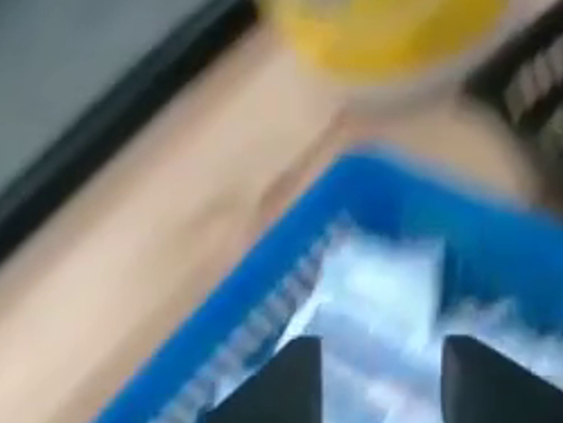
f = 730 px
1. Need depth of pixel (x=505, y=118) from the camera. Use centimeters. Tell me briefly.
Close to 21.3 cm.
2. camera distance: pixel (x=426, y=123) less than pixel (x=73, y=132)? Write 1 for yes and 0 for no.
1
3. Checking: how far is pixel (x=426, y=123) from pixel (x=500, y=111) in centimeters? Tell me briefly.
~8.9 cm
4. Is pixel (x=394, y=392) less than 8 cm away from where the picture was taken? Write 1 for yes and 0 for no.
0
